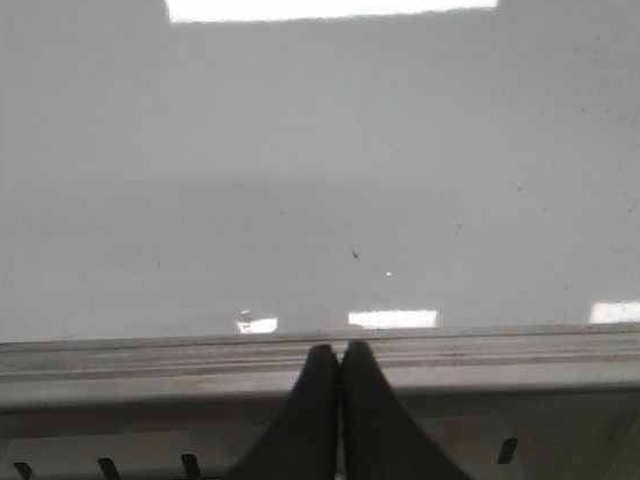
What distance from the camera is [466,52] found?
197 millimetres

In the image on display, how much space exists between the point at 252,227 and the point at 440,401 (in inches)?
3.25

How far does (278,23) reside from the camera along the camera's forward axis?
0.197m

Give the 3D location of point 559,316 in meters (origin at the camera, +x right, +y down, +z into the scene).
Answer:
(0.080, 0.026, 0.186)

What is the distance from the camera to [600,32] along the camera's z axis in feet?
0.652

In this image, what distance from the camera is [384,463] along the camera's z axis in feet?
0.235

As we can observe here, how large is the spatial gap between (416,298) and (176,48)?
0.387 feet

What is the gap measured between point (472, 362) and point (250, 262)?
0.078 metres

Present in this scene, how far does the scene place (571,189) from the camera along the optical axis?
193 mm

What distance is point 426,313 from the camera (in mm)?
186

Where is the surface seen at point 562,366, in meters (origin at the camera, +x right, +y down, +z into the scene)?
(0.076, 0.039, 0.174)

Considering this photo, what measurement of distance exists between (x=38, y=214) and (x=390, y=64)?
0.129 metres

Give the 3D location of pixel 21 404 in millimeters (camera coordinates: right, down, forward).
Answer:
(-92, 51, 178)

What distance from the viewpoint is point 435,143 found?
194mm

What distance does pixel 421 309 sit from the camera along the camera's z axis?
7.33 inches

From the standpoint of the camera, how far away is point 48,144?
7.49 inches

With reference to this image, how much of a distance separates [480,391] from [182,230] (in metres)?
0.108
